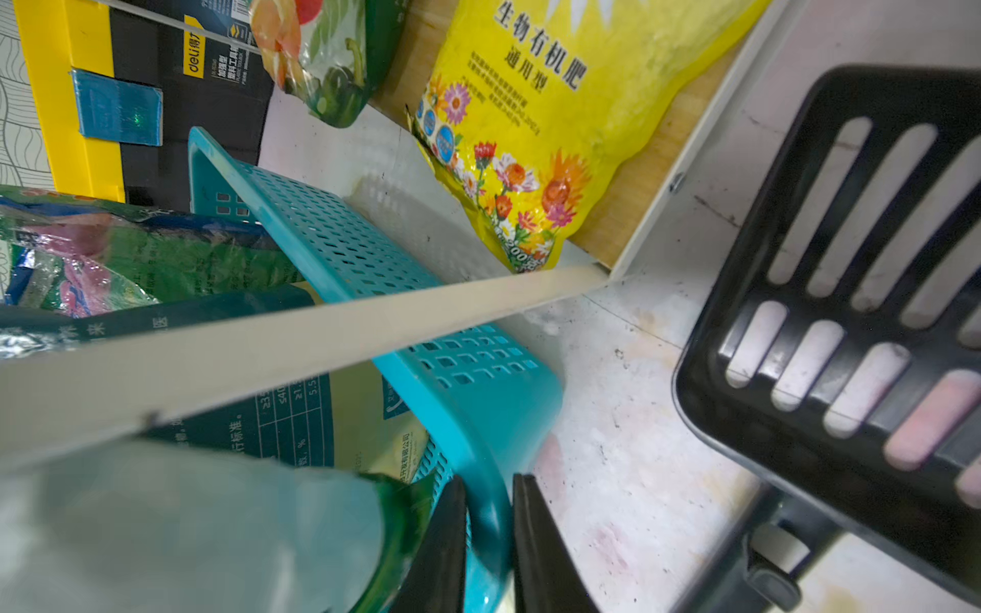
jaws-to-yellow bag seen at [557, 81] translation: 0.02m to the right; 0.10m up; 0.07m forward
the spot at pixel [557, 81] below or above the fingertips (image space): above
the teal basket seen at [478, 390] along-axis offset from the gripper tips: 0.05m
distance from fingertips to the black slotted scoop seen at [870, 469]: 0.13m
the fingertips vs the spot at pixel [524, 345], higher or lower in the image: lower
